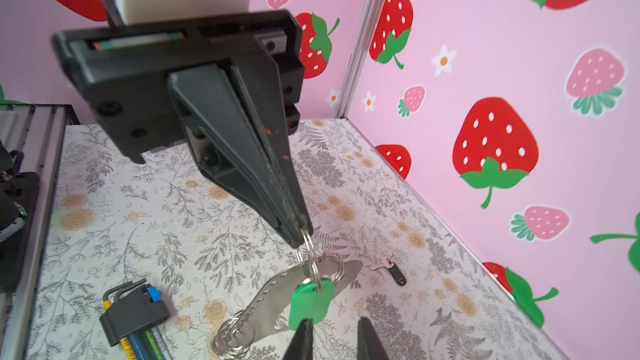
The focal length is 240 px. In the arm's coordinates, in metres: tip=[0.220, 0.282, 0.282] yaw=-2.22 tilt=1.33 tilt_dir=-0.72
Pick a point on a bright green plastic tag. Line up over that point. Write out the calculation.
Bright green plastic tag: at (311, 302)
Where the gripper would land: below the image
Gap right in the image ≈ -0.005 m
Gap up in the image ≈ 0.020 m
Image right, in the arm's axes = (cos(yaw), sin(yaw)) = (cos(-2.22), sin(-2.22)) = (-0.605, -0.797)
Image up, in the arm's axes = (-sin(yaw), cos(yaw)) = (0.797, -0.605)
Move = gap right * image right + gap up * image up = -0.005 * (-0.605, -0.797) + 0.020 * (0.797, -0.605) = (0.019, -0.008) m
Target = tip + move = (0.220, 0.282) + (0.019, -0.008) = (0.239, 0.274) m
Length of the move = sqrt(0.019^2 + (-0.008)^2) = 0.021 m
Lined up to begin with (within 0.02 m)? 0.021 >= 0.02, so no
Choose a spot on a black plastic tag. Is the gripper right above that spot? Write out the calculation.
Black plastic tag: at (391, 270)
Where the gripper would land: below the image
Gap right in the image ≈ 0.199 m
Gap up in the image ≈ 0.224 m
Image right, in the arm's axes = (cos(yaw), sin(yaw)) = (cos(-2.22), sin(-2.22)) = (-0.605, -0.797)
Image up, in the arm's axes = (-sin(yaw), cos(yaw)) = (0.797, -0.605)
Move = gap right * image right + gap up * image up = 0.199 * (-0.605, -0.797) + 0.224 * (0.797, -0.605) = (0.058, -0.294) m
Target = tip + move = (0.220, 0.282) + (0.058, -0.294) = (0.278, -0.012) m
Length of the move = sqrt(0.058^2 + (-0.294)^2) = 0.300 m
Lined up (within 0.02 m)? 0.300 >= 0.02, so no
